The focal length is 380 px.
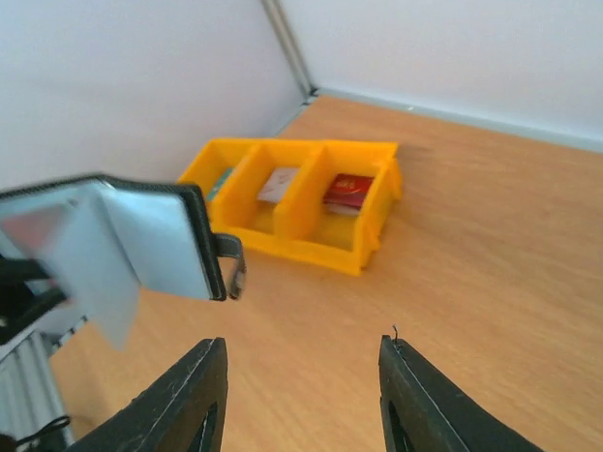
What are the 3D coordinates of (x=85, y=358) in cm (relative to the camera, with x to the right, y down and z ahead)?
(-33.6, 20.7, 58.7)

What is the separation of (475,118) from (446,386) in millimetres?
605

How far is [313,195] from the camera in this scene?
21.55 inches

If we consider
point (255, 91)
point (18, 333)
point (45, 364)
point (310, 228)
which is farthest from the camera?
point (255, 91)

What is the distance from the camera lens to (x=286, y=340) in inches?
18.62

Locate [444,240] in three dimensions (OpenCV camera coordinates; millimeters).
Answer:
(179, 18, 475)

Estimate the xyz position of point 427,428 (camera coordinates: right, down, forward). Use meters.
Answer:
(0.022, 0.035, 0.065)

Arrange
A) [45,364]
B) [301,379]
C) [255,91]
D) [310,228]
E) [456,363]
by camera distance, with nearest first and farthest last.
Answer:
[456,363] → [301,379] → [310,228] → [45,364] → [255,91]

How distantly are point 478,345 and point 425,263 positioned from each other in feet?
0.37

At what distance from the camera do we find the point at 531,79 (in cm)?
48.6

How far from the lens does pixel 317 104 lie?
778 millimetres

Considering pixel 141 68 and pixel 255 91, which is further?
pixel 255 91

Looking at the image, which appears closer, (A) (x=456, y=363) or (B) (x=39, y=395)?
(A) (x=456, y=363)

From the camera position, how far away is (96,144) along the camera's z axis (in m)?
0.62

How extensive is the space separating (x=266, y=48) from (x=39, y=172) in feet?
1.53

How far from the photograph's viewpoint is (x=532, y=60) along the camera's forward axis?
467 mm

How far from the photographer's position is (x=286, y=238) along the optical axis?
50.9cm

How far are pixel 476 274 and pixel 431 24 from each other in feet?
1.15

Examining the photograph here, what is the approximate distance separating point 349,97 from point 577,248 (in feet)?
1.61

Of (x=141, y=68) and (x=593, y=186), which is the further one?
(x=141, y=68)

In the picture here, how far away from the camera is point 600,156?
1.518 ft

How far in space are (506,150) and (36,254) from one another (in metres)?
0.55

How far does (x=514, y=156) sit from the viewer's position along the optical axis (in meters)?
0.51
